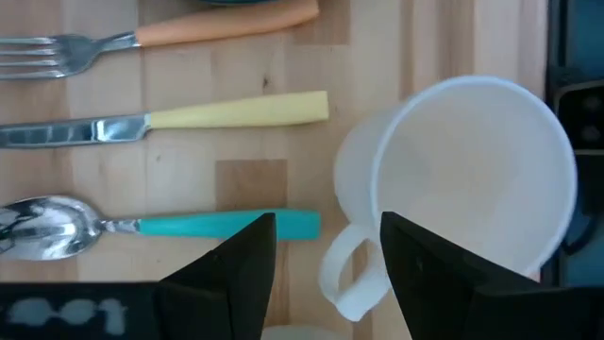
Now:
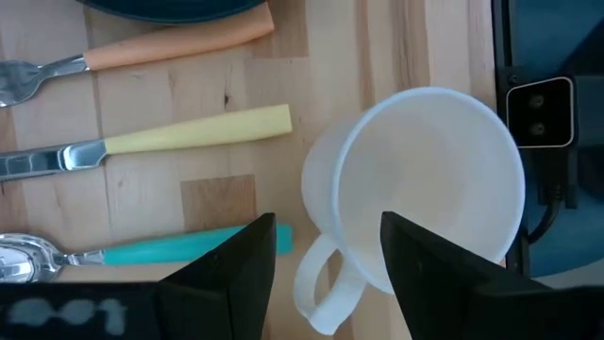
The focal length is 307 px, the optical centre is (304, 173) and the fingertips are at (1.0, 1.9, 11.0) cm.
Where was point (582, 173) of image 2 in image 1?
out of view
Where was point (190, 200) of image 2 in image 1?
[223, 180]
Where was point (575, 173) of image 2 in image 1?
out of view
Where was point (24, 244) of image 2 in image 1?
[69, 207]
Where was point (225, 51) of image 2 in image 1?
[268, 35]
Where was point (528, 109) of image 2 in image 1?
[580, 110]
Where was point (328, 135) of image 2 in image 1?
[365, 125]
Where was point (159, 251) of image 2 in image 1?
[190, 226]
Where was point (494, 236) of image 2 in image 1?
[535, 239]
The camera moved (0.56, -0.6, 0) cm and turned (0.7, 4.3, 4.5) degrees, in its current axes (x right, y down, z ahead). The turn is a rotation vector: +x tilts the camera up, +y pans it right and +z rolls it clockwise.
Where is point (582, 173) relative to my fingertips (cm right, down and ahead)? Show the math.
Match in image 1: out of view, so can't triangulate
Estimated depth ~ 19.5 cm
Right of the camera ~ 18.0 cm
Down from the camera ~ 0.0 cm
Offset = (right, down, depth) - fingertips = (18.0, 0.0, 19.5) - (1.0, 1.9, 11.0) = (17.0, -1.9, 8.5) cm
Between the fingers? no
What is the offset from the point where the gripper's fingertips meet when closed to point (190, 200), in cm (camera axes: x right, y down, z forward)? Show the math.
Match in image 1: (223, 180)
Lens distortion: small
Without the rotation = (223, 180) rotated by (-0.7, -4.3, -4.5) degrees = (199, 191)
Parallax in x = 199 - 190 = 9 px, too small to triangulate
Estimated depth ~ 19.3 cm
Right of the camera = (x - centre x) * depth / focal length = (190 - 304) * 19.3 / 307 = -7.2 cm
Down from the camera = (y - centre y) * depth / focal length = (200 - 173) * 19.3 / 307 = 1.7 cm
Offset = (right, down, depth) - fingertips = (-7.2, 1.7, 19.3) - (1.0, 1.9, 11.0) = (-8.2, -0.2, 8.3) cm
Between the fingers? no
